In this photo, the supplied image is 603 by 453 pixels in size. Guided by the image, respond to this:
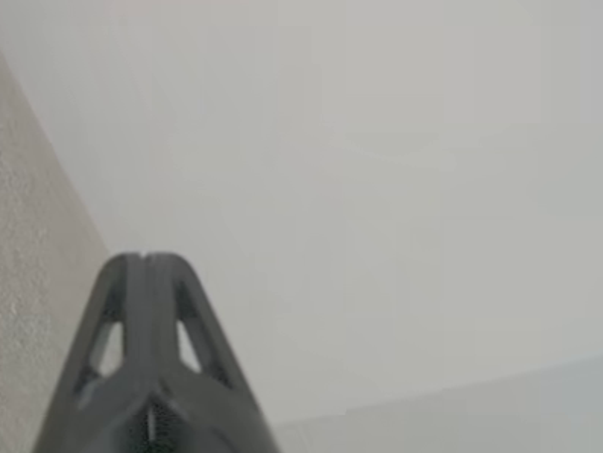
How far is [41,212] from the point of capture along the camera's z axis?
1.173ft

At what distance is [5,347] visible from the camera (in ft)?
0.927

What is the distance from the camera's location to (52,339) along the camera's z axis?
32.8cm

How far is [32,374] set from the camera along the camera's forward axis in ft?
0.979
